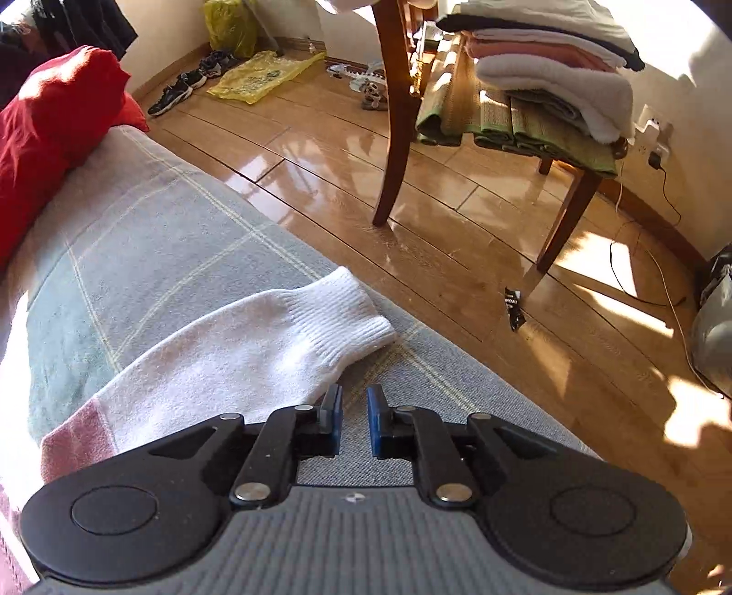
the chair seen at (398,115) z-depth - 20.4 inches
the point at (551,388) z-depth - 25.4 inches
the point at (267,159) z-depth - 39.7 inches
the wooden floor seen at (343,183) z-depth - 36.2 inches
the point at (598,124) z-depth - 11.4 inches
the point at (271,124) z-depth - 42.8 inches
